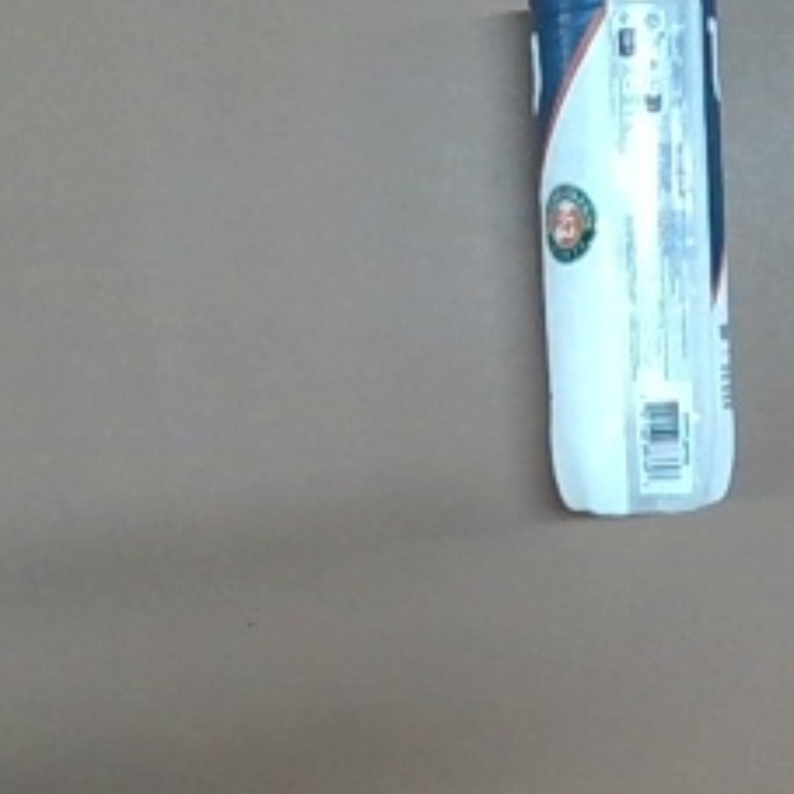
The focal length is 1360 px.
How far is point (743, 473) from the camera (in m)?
0.604
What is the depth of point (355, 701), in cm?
62.0
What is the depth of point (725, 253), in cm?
58.5
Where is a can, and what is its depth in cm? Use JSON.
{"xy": [624, 22], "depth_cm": 50.0}
